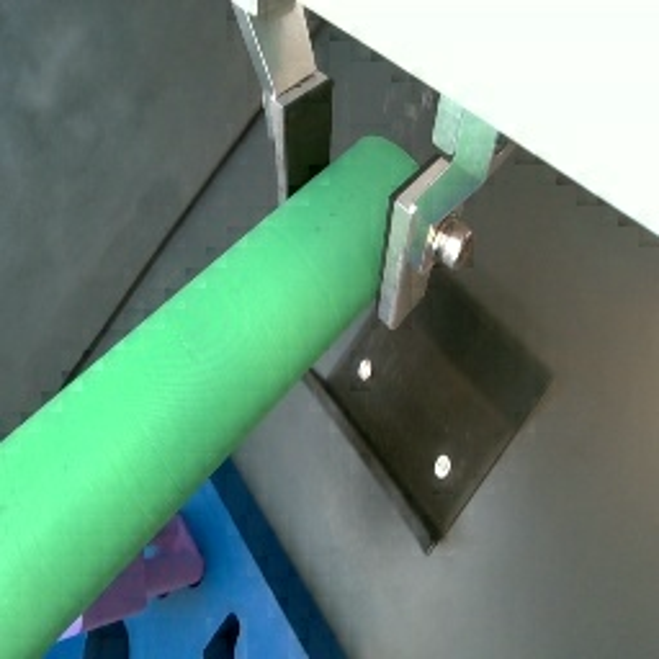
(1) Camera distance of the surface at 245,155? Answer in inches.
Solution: ~16.1 in
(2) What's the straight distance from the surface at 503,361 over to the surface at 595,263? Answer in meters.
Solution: ~0.092 m
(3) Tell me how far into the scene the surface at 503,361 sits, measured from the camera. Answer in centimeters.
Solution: ~25.8 cm
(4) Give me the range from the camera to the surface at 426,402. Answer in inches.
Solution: ~11.4 in
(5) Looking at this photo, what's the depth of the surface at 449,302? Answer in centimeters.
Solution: ~27.6 cm
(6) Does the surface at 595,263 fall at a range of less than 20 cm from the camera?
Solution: Nope
